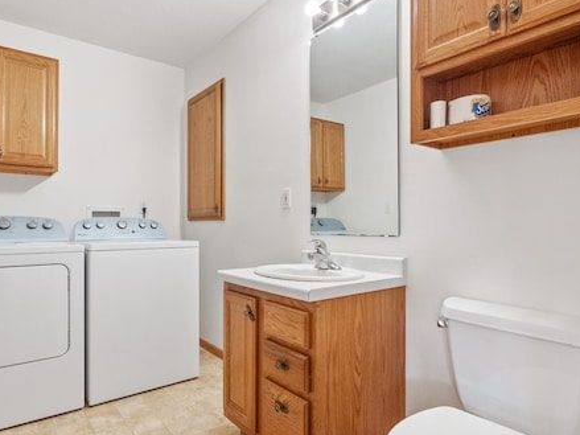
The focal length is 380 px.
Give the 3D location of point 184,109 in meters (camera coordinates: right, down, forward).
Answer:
(-0.94, -0.95, 3.30)

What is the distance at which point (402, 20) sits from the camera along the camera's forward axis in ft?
5.53

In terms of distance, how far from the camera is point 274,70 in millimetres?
2335

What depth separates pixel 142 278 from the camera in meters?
2.21

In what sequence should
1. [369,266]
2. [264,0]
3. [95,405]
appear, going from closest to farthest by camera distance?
[369,266] < [95,405] < [264,0]

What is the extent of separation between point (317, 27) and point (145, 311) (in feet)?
6.09

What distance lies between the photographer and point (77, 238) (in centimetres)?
254

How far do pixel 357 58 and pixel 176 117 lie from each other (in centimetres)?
193

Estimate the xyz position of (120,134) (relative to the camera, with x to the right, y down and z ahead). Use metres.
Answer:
(-1.35, -0.66, 2.93)

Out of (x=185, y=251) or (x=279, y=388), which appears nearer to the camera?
(x=279, y=388)

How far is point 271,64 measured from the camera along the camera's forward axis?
2.36 m

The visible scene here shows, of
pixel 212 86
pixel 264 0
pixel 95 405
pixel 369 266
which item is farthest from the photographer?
pixel 212 86

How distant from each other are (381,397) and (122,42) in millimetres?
2893

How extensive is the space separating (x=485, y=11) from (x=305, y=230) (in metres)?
1.22

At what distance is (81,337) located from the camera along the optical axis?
2.01 meters

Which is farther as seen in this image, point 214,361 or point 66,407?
point 214,361

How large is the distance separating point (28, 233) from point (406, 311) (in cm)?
228

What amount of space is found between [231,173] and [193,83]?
1.02m

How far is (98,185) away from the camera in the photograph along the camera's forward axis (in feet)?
9.18

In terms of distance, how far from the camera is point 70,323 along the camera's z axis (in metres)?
1.97

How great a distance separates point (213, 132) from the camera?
2.85 meters

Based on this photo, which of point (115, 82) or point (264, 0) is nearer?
point (264, 0)

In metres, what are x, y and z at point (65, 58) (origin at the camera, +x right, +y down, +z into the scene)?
(-1.65, -1.16, 2.67)
